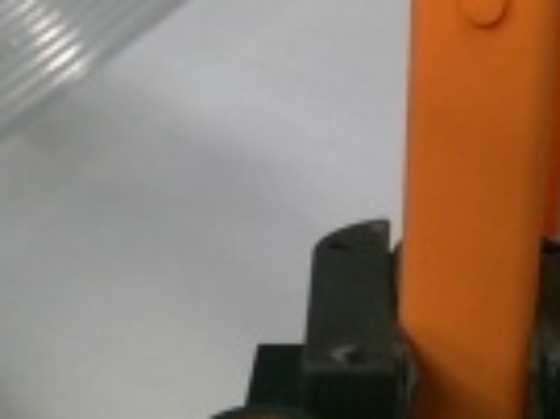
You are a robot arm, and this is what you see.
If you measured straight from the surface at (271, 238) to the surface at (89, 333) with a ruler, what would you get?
55mm
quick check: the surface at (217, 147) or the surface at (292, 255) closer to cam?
The surface at (292, 255)
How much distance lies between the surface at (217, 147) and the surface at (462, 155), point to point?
221mm
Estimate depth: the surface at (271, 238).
249mm
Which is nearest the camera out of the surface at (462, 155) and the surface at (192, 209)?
The surface at (462, 155)
